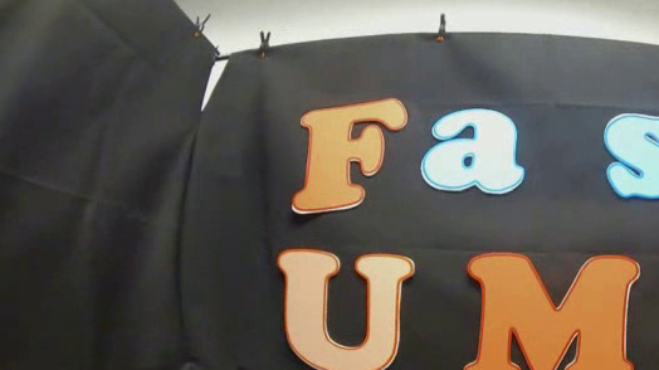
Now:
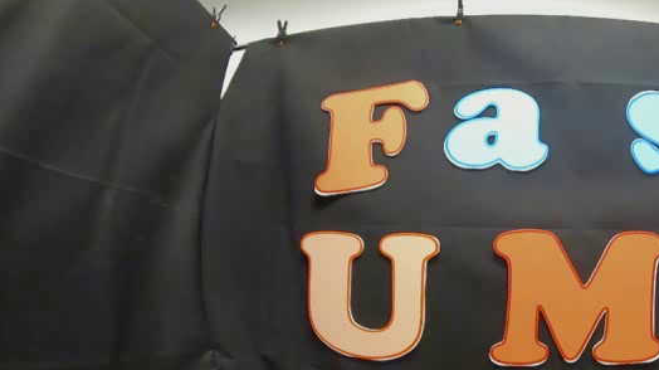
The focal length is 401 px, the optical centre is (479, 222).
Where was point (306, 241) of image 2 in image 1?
[283, 258]
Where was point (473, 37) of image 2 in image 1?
[454, 54]
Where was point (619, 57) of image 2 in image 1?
[599, 78]
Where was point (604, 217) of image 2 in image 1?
[578, 240]
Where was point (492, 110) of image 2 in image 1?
[470, 131]
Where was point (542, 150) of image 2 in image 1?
[518, 173]
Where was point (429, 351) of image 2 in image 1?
[403, 369]
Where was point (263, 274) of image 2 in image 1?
[241, 290]
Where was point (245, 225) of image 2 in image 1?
[224, 240]
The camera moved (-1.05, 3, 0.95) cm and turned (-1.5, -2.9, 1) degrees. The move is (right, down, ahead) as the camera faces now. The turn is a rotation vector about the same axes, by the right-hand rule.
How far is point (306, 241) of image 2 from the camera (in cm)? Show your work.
Match in image 1: (283, 258)
Lens distortion: too large to triangulate
Depth: about 84.3 cm
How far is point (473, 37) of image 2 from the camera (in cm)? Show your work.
Match in image 1: (454, 54)
Lens distortion: too large to triangulate
Depth: about 94.1 cm
